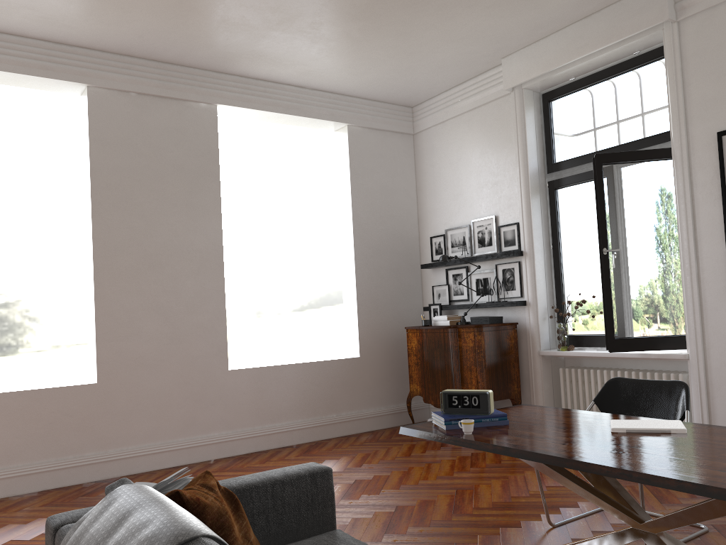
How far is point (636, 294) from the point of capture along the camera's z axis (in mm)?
5481

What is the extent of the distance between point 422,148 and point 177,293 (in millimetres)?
3604

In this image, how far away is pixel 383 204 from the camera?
25.5ft

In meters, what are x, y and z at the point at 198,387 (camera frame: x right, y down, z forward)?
(-1.65, 1.02, 6.30)

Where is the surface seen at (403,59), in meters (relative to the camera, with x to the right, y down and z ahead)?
(0.42, -2.36, 6.53)

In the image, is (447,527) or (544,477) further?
(544,477)

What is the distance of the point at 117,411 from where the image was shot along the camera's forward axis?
586cm

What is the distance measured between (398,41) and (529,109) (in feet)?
5.26

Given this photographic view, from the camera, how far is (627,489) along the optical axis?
4583 mm

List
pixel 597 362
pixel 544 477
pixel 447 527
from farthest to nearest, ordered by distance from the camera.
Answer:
1. pixel 597 362
2. pixel 544 477
3. pixel 447 527

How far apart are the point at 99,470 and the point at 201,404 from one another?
1.09 metres

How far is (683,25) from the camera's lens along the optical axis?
519 cm

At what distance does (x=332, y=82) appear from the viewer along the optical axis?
23.2 feet

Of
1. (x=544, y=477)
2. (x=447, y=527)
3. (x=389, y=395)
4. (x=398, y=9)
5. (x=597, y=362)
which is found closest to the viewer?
(x=447, y=527)

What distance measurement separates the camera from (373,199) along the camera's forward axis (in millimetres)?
7691

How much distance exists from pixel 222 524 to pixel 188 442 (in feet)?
13.3

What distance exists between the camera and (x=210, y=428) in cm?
635

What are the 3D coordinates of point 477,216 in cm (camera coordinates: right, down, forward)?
(131, -80, 719)

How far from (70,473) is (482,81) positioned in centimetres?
575

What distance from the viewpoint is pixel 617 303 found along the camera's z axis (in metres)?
5.50

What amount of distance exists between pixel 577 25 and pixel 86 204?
16.2 feet

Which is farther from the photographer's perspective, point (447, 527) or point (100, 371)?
point (100, 371)

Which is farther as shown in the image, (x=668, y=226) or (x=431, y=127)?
(x=431, y=127)
